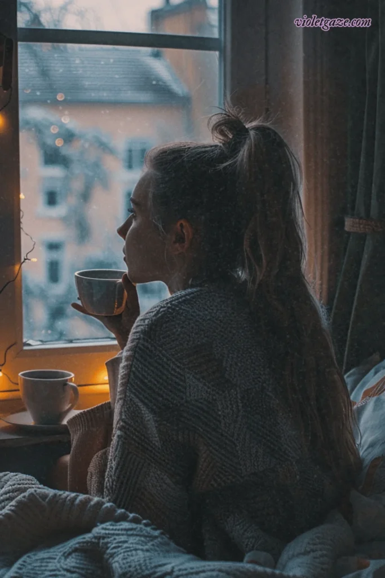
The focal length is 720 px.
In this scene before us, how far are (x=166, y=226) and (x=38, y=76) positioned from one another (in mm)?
587

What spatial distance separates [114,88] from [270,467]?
0.90 m

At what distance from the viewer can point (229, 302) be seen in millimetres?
866

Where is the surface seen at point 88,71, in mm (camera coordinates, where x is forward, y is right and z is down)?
(1407, -204, -427)

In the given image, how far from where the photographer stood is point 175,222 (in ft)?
3.09

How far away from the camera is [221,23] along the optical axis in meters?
1.46

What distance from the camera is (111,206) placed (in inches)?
56.7

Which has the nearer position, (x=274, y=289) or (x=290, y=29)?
(x=274, y=289)

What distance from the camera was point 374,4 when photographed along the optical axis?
1371 millimetres

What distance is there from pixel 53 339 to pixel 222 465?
0.72 meters

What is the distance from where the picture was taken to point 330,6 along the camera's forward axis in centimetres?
143

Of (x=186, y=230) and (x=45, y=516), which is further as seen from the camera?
(x=186, y=230)

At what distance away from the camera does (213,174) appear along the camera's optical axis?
918 mm

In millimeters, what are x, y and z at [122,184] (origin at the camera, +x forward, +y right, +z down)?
(1447, -141, -211)

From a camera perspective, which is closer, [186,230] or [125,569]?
[125,569]

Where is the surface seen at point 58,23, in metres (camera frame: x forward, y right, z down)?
(1.36, -0.25, -0.50)

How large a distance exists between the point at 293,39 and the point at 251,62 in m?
0.10

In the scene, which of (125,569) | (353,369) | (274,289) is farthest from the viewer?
(353,369)

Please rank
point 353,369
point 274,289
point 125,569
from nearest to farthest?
point 125,569, point 274,289, point 353,369

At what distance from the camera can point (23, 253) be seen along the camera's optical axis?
139cm

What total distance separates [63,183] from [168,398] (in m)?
0.72

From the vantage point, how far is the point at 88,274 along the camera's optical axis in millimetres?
1233

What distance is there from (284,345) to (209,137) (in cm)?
73
